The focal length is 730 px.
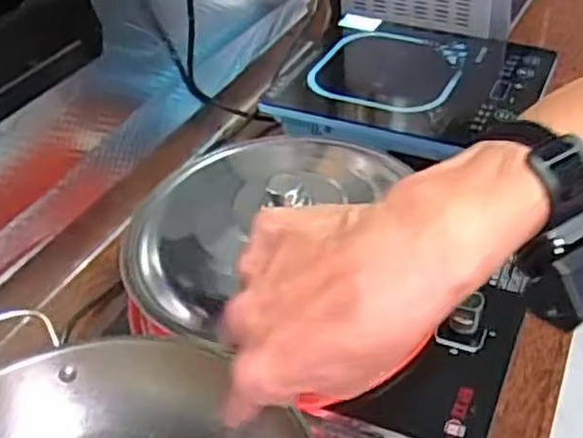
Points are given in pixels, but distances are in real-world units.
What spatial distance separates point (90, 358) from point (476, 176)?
440 mm

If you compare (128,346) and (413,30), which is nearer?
(128,346)

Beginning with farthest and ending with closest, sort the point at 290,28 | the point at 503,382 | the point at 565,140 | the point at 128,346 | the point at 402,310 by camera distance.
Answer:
the point at 290,28, the point at 503,382, the point at 128,346, the point at 565,140, the point at 402,310

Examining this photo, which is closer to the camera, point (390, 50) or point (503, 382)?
point (503, 382)

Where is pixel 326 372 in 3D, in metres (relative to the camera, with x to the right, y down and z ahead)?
(0.016, 0.065, 0.320)

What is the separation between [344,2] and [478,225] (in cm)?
107.9

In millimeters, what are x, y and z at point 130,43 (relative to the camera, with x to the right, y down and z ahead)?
(-211, -235, 1003)

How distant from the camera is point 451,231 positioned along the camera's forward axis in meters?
0.305

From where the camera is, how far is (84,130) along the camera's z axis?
3.677ft

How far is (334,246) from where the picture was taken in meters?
0.323

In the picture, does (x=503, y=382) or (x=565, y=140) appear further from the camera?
(x=503, y=382)

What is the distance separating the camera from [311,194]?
81.8 cm

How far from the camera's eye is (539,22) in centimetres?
138.0

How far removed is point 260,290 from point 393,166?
609mm

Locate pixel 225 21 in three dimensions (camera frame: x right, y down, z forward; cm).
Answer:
(-12.3, -37.5, 139.5)

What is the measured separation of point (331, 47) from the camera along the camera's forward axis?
122.3cm

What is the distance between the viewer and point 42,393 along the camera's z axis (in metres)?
0.661

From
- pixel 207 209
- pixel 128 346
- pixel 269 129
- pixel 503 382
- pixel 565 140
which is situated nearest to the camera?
pixel 565 140

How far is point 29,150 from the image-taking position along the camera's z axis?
1.053m

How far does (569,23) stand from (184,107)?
84.6cm

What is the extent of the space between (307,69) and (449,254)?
90.3 cm

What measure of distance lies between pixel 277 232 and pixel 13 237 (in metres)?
0.589

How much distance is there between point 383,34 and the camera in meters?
1.216
